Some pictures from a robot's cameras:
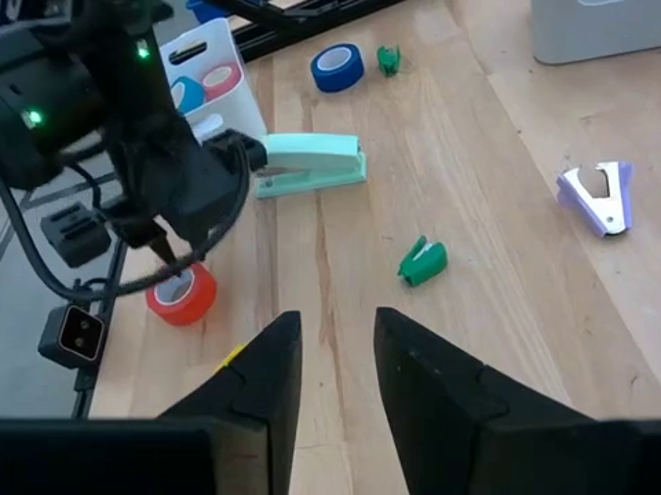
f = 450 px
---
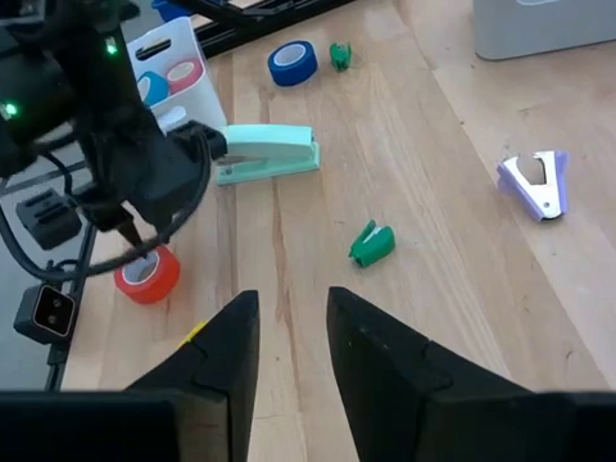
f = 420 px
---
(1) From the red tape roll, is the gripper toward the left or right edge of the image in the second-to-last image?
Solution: right
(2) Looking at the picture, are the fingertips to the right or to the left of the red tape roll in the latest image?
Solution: right
